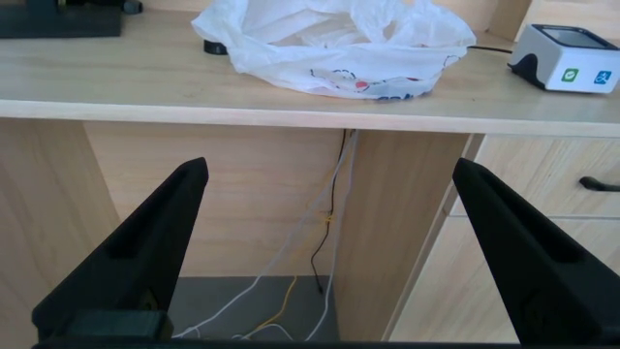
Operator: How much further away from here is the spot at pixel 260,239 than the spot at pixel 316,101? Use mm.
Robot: 760
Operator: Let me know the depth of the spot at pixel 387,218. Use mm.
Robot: 652
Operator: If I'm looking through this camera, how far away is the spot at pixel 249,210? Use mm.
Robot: 1044
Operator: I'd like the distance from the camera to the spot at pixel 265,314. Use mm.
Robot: 1136
